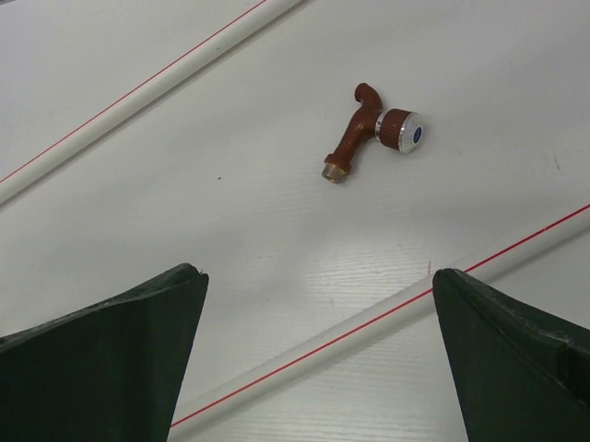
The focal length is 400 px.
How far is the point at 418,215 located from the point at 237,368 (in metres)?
0.232

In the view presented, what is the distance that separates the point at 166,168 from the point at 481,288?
448mm

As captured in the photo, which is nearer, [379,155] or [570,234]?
[570,234]

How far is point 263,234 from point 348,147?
0.126m

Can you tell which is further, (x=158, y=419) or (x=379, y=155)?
(x=379, y=155)

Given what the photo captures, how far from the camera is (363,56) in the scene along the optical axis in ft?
1.414

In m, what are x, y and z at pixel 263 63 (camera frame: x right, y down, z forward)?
(-0.037, -0.188, 0.479)

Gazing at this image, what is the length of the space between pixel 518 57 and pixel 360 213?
216 mm

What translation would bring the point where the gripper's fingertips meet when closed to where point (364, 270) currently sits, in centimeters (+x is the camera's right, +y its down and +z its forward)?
(5.8, 2.9, 22.6)

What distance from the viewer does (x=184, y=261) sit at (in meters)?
0.452

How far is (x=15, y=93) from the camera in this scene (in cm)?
63.9

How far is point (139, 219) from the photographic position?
0.490 metres

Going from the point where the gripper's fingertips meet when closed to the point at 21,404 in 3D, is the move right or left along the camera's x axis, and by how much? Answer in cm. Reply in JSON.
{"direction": "left", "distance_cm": 5.0}

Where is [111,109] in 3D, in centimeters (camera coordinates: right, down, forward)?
(-24.3, -14.9, 54.5)

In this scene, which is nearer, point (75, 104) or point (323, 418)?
point (323, 418)

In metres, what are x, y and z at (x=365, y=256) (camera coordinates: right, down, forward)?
(0.068, 0.034, 0.377)

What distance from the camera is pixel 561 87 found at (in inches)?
13.69

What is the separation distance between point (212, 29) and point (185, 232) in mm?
267

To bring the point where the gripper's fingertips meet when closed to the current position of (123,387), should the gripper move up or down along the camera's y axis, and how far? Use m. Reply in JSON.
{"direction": "down", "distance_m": 0.020}

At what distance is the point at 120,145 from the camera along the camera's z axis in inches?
20.97

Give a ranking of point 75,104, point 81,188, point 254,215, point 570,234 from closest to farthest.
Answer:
1. point 570,234
2. point 254,215
3. point 81,188
4. point 75,104

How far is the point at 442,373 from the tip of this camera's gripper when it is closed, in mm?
243

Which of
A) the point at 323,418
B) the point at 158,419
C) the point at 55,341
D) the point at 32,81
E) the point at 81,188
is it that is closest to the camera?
the point at 55,341

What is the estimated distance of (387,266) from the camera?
368 mm

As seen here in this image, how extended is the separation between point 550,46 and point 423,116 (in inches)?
5.34

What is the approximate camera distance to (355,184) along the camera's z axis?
0.399 meters

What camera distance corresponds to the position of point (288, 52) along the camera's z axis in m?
0.470
